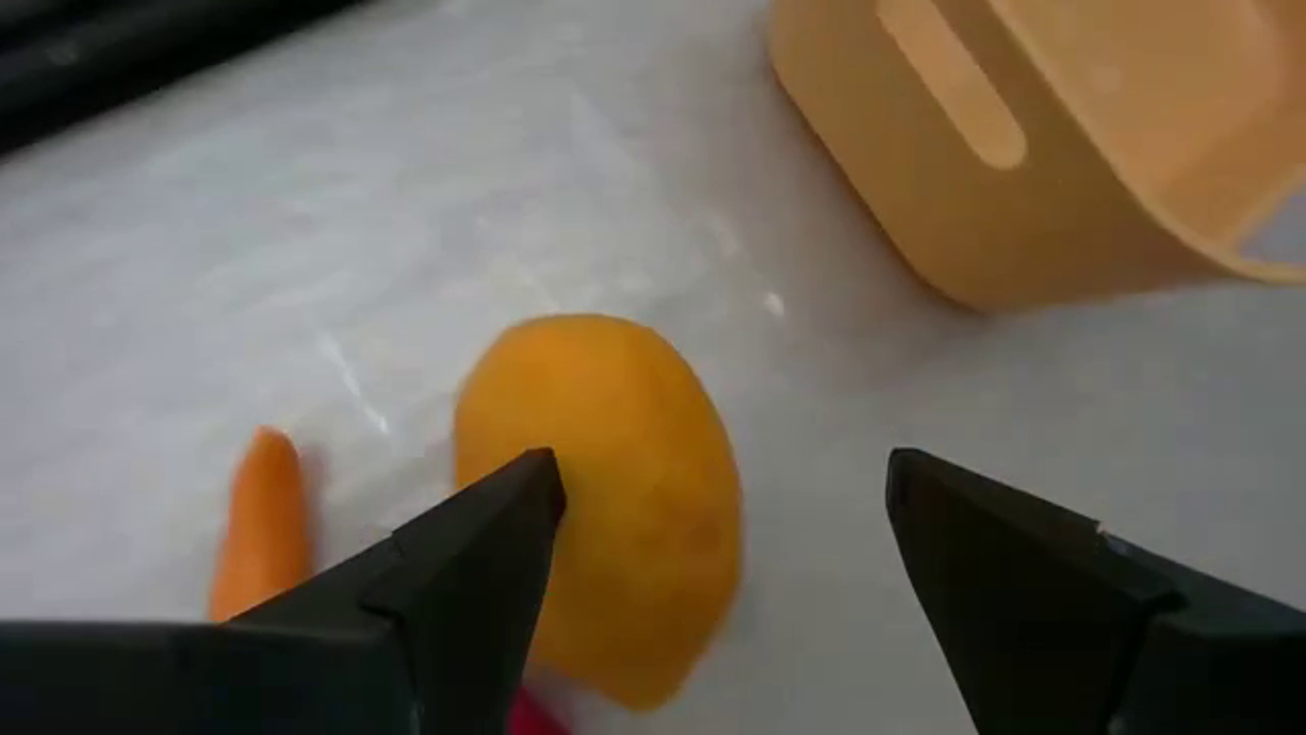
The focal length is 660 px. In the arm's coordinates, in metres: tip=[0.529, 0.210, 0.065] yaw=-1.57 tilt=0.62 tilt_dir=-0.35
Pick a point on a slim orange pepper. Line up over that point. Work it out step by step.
Slim orange pepper: pixel (260, 519)
Spot straight below the gripper: (716, 490)
Offset right in the picture ≈ -0.080 m
Offset up in the picture ≈ -0.005 m
Picture right, in the arm's axes = (cos(yaw), sin(yaw)) = (cos(-1.57), sin(-1.57)) = (0.001, -1.000)
Picture up, in the arm's axes = (-sin(yaw), cos(yaw)) = (1.000, 0.001)
Move = offset right × picture right + offset up × picture up = -0.080 × (0.001, -1.000) + (-0.005) × (1.000, 0.001) = (-0.005, 0.080) m
Target = tip + move = (0.529, 0.210) + (-0.005, 0.080) = (0.524, 0.290) m
Distance to move = √((-0.005)² + 0.080²) = 0.080 m
Lined up before moving (within 0.02 m)? 0.080 ≥ 0.02, so no
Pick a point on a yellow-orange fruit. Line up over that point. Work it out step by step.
Yellow-orange fruit: pixel (598, 491)
Spot straight below the gripper: (716, 490)
Offset right in the picture ≈ -0.019 m
Offset up in the picture ≈ 0.000 m
Picture right, in the arm's axes = (cos(yaw), sin(yaw)) = (cos(-1.57), sin(-1.57)) = (0.001, -1.000)
Picture up, in the arm's axes = (-sin(yaw), cos(yaw)) = (1.000, 0.001)
Move = offset right × picture right + offset up × picture up = -0.019 × (0.001, -1.000) + 0.000 × (1.000, 0.001) = (0.000, 0.019) m
Target = tip + move = (0.529, 0.210) + (0.000, 0.019) = (0.529, 0.229) m
Distance to move = √(0.000² + 0.019²) = 0.019 m
Lined up before moving (within 0.02 m)? 0.019 < 0.02, so yes
